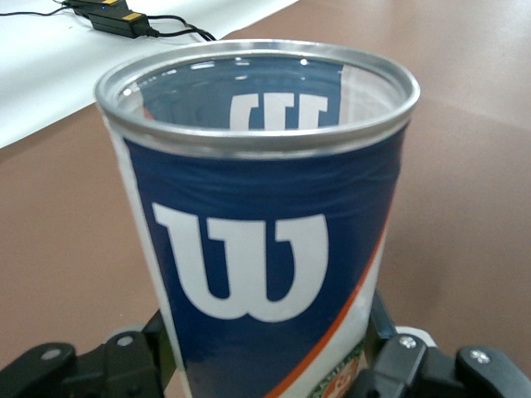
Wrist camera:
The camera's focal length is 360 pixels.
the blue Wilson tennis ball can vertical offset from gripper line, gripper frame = Up 77 millimetres.
